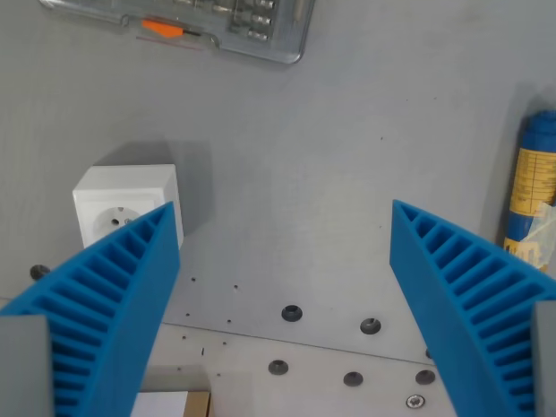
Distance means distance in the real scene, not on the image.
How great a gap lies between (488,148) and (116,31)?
277mm

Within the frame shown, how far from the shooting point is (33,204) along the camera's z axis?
1.390 ft

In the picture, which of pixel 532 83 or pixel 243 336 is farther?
pixel 243 336

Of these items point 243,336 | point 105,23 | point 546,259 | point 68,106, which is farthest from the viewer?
point 243,336

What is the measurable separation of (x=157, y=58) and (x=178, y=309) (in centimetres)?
21.0

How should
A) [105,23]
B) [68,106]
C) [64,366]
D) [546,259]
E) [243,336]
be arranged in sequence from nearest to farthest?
1. [64,366]
2. [105,23]
3. [68,106]
4. [546,259]
5. [243,336]

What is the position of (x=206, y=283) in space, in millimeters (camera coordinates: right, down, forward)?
(-60, 63, 455)

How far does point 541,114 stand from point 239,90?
0.215 meters

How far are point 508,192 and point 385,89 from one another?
0.130m

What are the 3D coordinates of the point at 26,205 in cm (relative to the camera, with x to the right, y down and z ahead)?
(-19.5, -0.2, 42.5)

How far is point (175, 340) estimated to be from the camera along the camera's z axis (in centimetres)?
47.9

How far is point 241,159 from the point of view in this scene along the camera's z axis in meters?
0.407

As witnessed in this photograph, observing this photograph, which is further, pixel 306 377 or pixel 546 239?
pixel 306 377

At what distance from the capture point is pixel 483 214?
0.428 metres

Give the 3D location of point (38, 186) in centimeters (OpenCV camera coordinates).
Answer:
(-18.3, -1.7, 41.7)

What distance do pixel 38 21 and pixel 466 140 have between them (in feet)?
1.014

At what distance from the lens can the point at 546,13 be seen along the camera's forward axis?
363mm

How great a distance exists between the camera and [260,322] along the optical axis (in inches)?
18.57

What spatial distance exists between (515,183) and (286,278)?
0.631ft

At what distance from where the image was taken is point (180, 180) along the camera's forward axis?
0.414m

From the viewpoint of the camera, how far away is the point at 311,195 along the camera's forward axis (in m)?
0.420

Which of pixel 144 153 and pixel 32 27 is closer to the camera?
pixel 32 27

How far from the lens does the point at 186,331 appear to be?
475mm
